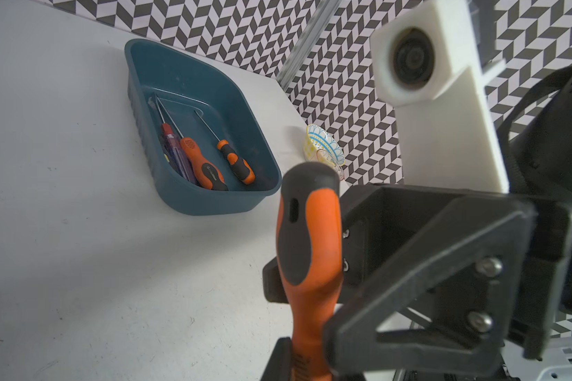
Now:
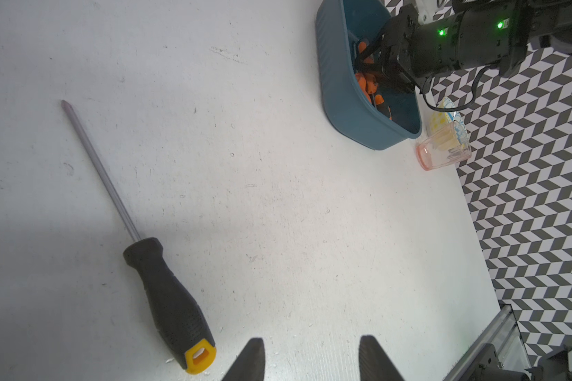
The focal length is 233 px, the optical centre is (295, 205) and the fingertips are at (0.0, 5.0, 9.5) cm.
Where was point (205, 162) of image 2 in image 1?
out of view
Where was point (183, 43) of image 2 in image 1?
out of view
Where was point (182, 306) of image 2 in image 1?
out of view
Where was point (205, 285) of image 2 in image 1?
out of view
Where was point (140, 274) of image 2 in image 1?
out of view
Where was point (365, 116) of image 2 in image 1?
[212, 198]
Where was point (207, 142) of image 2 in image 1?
out of view
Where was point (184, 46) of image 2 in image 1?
out of view
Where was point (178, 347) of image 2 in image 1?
out of view
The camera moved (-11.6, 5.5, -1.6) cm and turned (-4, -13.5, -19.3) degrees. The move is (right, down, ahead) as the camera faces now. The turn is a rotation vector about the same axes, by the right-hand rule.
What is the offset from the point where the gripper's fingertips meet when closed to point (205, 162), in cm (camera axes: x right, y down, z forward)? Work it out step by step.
Same point in image 1: out of view, so can't triangulate
Estimated depth ≈ 20.6 cm
Right of the camera ≈ -8.0 cm
Down from the camera ≈ -3.6 cm
Offset = (right, down, depth) − fingertips = (-8.0, -3.6, 20.6) − (0.0, 5.0, 9.5) = (-8.0, -8.6, 11.1) cm
Between the fingers? no
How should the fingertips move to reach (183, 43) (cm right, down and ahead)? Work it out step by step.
Same point in image 1: out of view, so can't triangulate
Estimated depth ≈ 22.8 cm
Right of the camera ≈ -11.1 cm
Down from the camera ≈ -15.0 cm
Offset = (right, down, depth) − fingertips = (-11.1, -15.0, 22.8) − (0.0, 5.0, 9.5) = (-11.1, -20.0, 13.3) cm
Between the fingers? no
